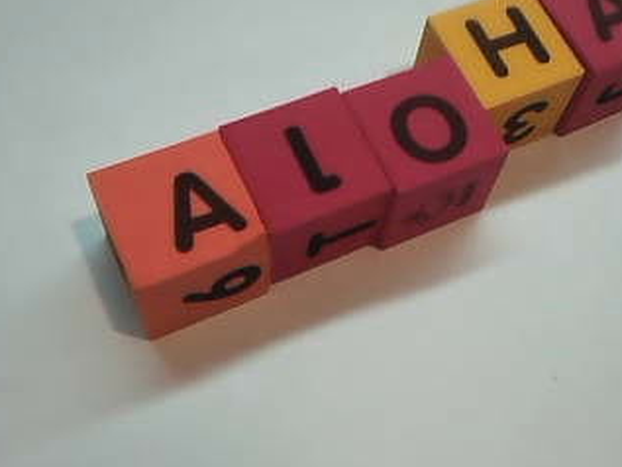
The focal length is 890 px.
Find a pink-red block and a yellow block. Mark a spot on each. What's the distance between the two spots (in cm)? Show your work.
Pink-red block: pixel (424, 122), depth: about 35.3 cm
Yellow block: pixel (503, 42), depth: about 37.7 cm
Gap in the image plane: about 5.1 cm
Depth gap = 37.7 - 35.3 = 2.4 cm
Straight-line distance = sqrt(gap in the image plane^2 + depth gap^2) = sqrt(5.1^2 + 2.4^2) = 5.6 cm
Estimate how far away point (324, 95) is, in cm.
35.4
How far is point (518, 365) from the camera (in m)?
0.362
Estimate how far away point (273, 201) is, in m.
0.330
